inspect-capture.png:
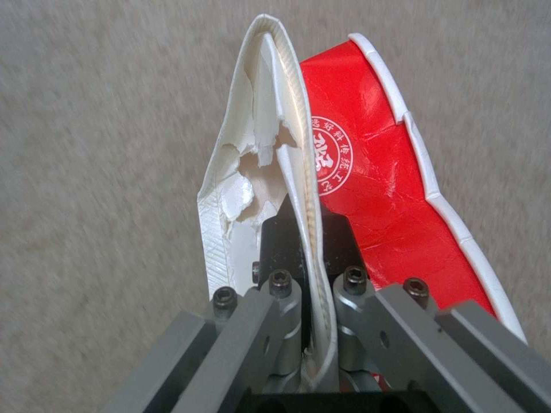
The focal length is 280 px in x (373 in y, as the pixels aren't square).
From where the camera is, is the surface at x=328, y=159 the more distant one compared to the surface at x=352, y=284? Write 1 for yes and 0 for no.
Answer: 1
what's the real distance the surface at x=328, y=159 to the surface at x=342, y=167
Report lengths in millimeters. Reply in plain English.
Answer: The segment joining the surface at x=328, y=159 and the surface at x=342, y=167 has a length of 11mm.
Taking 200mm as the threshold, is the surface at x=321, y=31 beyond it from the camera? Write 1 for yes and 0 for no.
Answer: 1
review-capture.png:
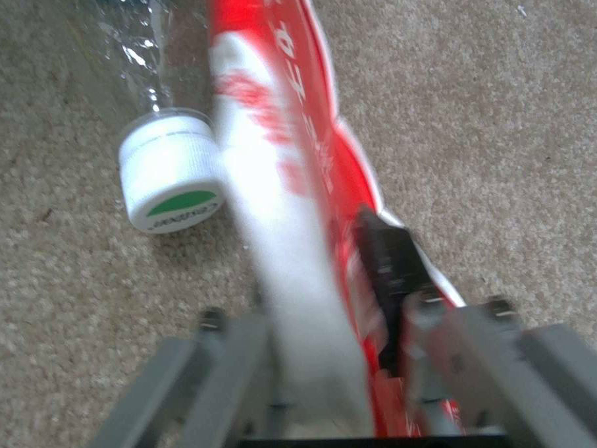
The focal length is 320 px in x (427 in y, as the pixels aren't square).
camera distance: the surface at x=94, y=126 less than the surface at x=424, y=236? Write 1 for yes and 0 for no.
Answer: 1
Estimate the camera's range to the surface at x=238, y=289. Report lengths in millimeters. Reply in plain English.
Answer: The distance between the lens and the surface at x=238, y=289 is 147mm.
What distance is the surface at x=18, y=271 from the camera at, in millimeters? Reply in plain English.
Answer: From the lens, the surface at x=18, y=271 is about 129mm away.
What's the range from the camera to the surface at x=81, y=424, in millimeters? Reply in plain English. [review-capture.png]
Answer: Relative to the camera, the surface at x=81, y=424 sits at a depth of 121mm.
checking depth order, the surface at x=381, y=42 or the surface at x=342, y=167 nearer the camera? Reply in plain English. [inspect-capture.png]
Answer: Between the surface at x=381, y=42 and the surface at x=342, y=167, the one more in the foreground is the surface at x=342, y=167.
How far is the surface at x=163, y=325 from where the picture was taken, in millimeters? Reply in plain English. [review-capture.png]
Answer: The distance between the lens and the surface at x=163, y=325 is 136mm.
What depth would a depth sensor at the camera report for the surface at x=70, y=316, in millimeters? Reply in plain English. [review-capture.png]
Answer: The camera sees the surface at x=70, y=316 at a depth of 129mm.
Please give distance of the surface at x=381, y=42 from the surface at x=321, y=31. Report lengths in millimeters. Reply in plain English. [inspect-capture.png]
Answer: Taking depth into account, the surface at x=381, y=42 and the surface at x=321, y=31 are 63mm apart.
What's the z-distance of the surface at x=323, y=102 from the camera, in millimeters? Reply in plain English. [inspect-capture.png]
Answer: The range from the camera to the surface at x=323, y=102 is 189mm.
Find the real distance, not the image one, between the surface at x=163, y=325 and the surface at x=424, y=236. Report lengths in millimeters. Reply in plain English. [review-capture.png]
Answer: The Euclidean distance from the surface at x=163, y=325 to the surface at x=424, y=236 measures 138mm.
